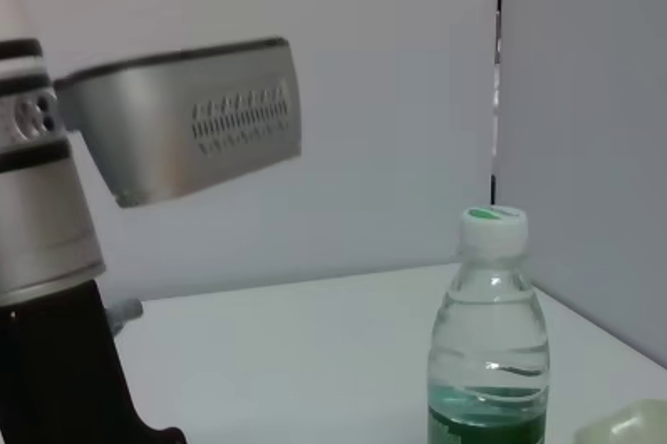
<question>Scanned at equal distance, which of the bottle at pixel (490, 337) or the white cap at pixel (493, 232) would fill more pixels of a time-of-flight sensor's image?
A) the bottle
B) the white cap</question>
<answer>A</answer>
<question>To push the bottle at pixel (490, 337) off the farther of the photo's left and right edges, which side of it do I poke, left or right?
A) right
B) left</question>
<answer>A</answer>
<question>Would turning the camera right reduce the error in centring the white cap at pixel (493, 232)?
A) yes
B) no</question>
<answer>A</answer>
